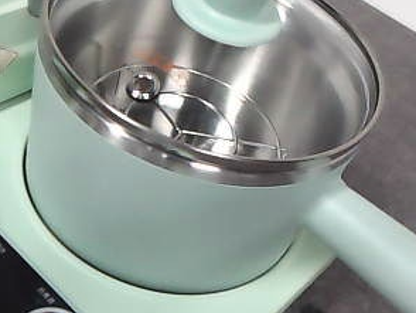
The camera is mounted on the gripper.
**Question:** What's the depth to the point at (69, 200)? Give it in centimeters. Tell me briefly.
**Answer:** Roughly 28.1 cm.

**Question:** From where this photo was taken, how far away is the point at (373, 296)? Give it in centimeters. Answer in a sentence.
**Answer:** It's about 41.4 cm away.

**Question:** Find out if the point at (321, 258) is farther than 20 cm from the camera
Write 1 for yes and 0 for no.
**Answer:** 1

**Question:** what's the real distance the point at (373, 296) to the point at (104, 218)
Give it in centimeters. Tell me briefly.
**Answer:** approx 21.4 cm

